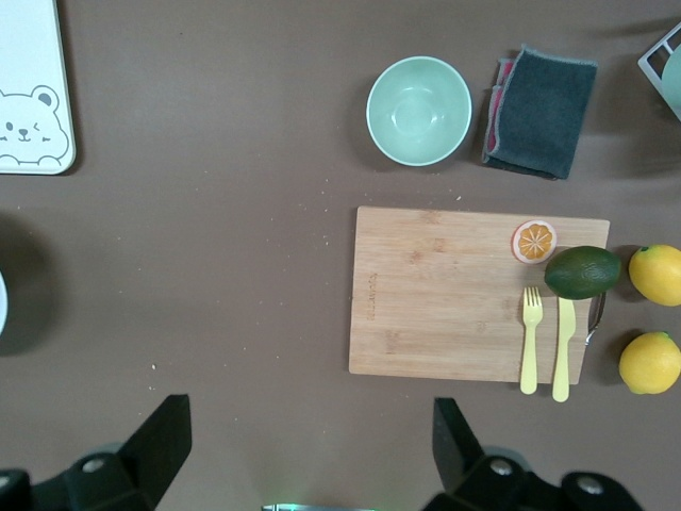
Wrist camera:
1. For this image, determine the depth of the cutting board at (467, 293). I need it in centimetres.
About 56 centimetres from the camera.
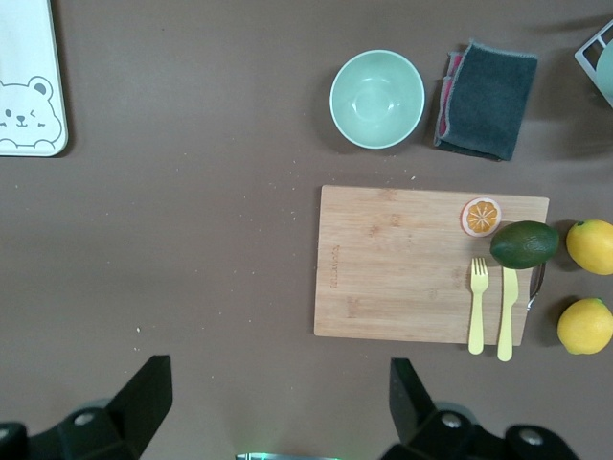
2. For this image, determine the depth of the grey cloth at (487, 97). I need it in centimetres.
About 50 centimetres from the camera.
